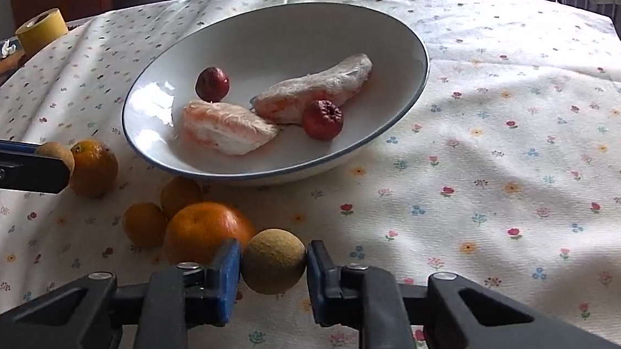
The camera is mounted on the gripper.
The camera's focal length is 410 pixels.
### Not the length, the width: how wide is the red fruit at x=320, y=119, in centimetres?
2.4 cm

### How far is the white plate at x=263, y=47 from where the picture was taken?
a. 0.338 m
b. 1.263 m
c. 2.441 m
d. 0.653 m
a

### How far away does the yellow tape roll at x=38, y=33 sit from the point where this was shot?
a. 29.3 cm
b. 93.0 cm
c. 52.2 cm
c

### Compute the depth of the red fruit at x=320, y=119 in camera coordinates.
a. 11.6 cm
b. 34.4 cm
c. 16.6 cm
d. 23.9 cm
d

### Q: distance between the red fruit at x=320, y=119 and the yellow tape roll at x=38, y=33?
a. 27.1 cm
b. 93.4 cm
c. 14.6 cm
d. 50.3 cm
d

